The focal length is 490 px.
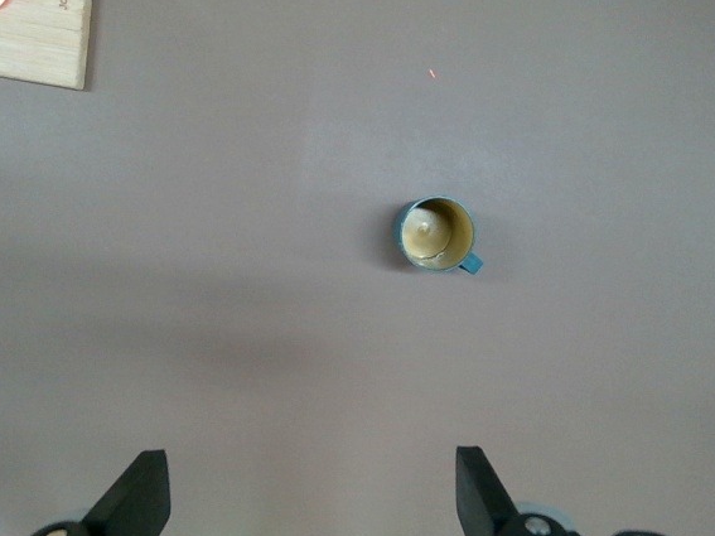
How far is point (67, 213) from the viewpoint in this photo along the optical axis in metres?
0.607

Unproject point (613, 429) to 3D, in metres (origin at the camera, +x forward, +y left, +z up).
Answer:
(0.654, -0.343, -0.217)

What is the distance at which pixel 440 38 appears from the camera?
0.593 meters

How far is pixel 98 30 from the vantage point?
0.583 m

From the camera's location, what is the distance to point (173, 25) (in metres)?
0.585

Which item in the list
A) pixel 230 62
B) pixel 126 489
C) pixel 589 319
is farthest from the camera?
pixel 589 319

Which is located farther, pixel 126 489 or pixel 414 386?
pixel 414 386

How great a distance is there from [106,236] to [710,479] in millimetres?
867

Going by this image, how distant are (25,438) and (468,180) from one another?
26.76 inches

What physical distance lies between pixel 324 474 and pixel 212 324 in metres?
0.254

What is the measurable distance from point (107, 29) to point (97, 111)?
0.098 m

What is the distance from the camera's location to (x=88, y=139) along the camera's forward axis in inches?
23.52

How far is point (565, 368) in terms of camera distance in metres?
0.643

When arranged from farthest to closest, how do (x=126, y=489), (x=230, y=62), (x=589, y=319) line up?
(x=589, y=319), (x=230, y=62), (x=126, y=489)

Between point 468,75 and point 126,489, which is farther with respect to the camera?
point 468,75

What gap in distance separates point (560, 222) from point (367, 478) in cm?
42.2

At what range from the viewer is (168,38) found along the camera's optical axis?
587 millimetres

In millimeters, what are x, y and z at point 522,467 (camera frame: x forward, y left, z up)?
(657, -224, -270)

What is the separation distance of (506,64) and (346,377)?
1.437ft

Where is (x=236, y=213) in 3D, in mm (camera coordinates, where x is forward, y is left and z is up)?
(612, 153, 68)

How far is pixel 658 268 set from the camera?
2.067 ft

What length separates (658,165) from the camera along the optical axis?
615 millimetres

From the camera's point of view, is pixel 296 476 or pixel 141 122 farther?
pixel 296 476
